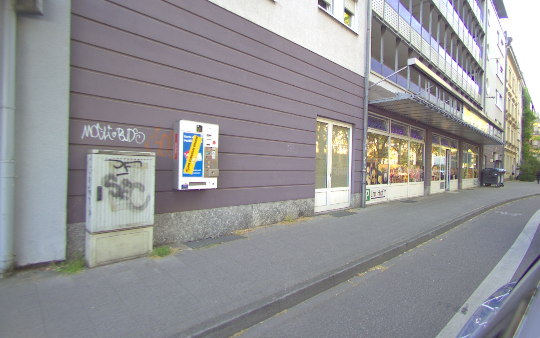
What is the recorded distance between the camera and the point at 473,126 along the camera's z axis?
13.5m

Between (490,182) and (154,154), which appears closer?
(154,154)

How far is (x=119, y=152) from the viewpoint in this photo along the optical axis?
354cm

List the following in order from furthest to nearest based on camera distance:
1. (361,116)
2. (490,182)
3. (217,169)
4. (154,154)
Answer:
1. (490,182)
2. (361,116)
3. (217,169)
4. (154,154)

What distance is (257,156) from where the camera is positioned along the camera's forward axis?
5.61 meters

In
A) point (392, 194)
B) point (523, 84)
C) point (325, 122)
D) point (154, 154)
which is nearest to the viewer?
point (154, 154)

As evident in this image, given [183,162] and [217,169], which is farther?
[217,169]

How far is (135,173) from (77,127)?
87 centimetres

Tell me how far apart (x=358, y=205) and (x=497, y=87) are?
2642 cm

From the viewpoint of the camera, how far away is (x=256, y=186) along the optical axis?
5.62m

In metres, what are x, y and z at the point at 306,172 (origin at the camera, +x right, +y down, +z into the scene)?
(0.97, 0.16, 6.73)

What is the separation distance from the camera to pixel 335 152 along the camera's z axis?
7.84m

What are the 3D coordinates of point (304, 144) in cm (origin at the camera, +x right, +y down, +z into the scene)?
(90, -49, 662)

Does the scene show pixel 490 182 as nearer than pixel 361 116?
No

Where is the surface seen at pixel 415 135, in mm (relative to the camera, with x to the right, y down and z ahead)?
(7615, -1481, 14275)

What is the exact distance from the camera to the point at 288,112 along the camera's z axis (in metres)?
6.26

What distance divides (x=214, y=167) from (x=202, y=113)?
2.99ft

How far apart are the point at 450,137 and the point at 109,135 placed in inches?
705

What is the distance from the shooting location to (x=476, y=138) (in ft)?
61.5

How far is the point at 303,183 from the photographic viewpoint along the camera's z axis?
664 centimetres

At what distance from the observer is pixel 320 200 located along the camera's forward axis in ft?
24.0

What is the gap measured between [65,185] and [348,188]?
6.91 m

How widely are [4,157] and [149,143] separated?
5.22 feet
